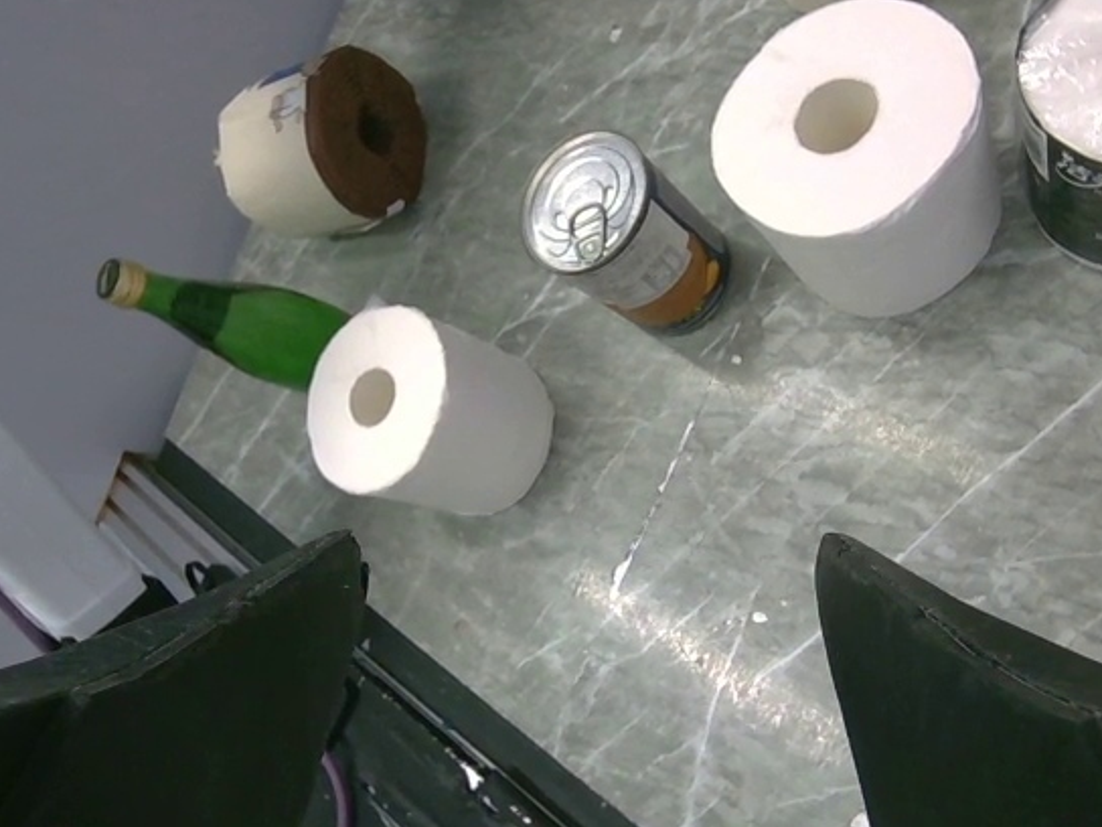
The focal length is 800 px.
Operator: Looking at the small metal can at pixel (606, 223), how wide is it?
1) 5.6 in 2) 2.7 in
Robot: 2)
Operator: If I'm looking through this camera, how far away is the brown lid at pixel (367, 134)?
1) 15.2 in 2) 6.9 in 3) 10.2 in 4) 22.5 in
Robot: 4)
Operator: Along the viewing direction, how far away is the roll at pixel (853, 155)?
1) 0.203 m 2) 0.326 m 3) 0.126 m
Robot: 2)
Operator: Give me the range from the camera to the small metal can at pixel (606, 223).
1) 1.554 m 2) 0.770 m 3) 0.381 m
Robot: 3)
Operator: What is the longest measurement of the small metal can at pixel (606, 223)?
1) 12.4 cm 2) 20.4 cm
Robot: 1)
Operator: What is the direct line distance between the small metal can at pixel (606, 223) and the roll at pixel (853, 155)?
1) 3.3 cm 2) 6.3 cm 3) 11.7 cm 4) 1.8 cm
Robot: 3)
